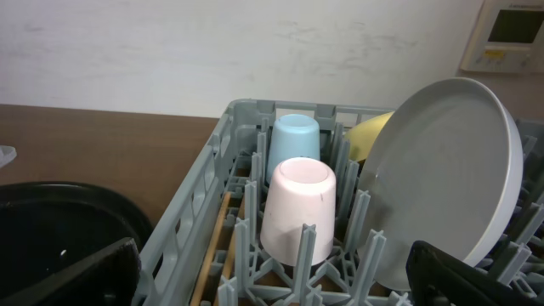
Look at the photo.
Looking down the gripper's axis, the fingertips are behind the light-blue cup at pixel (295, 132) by 235 mm.
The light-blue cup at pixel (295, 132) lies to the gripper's right.
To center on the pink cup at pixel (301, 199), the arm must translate right.
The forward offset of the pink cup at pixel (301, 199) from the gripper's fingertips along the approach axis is 121 mm.
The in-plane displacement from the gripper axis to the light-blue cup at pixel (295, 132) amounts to 29 mm to the right and 43 mm down.
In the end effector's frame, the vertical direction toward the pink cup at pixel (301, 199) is down.
